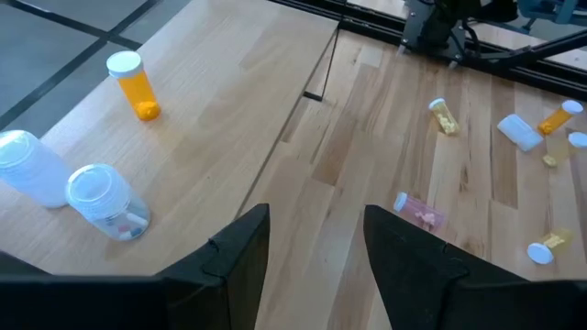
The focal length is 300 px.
Q1. If I tell a helper to swap the pink bottle at (413, 210) with the white bottle at (35, 170), in which direction would they carry the white bottle at (35, 170) across the image, right or left?
A1. Right.

Q2. Which of left or right would make the claim 'the white bottle at (35, 170) isn't on the gripper's ___' the truth, judging by the camera view?
A2. Right.

Q3. Which word wrongly describes where the pink bottle at (413, 210) is relative to the yellow bottle at (125, 62), left or right?
A3. Left.

Q4. If you set aside whichever of the pink bottle at (413, 210) and the white bottle at (35, 170) is farther from the camera, is the pink bottle at (413, 210) what remains?
A4. No.

Q5. I want to add a text label beside the yellow bottle at (125, 62) on its side away from the gripper. Should it go to the right or left of the yellow bottle at (125, 62)?
A5. Left.

